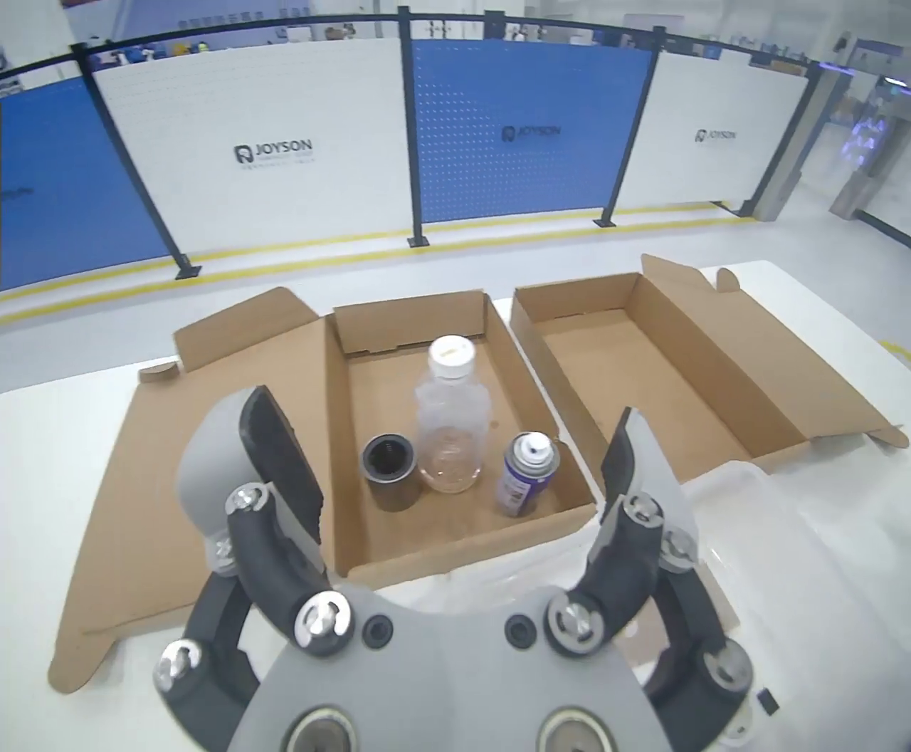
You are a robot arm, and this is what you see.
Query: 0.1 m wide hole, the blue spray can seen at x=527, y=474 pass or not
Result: Yes
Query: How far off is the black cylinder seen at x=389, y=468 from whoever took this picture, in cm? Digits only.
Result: 31.8
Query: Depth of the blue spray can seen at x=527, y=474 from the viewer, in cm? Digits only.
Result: 27.1
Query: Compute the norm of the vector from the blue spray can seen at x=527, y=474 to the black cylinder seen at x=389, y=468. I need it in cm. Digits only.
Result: 12.6
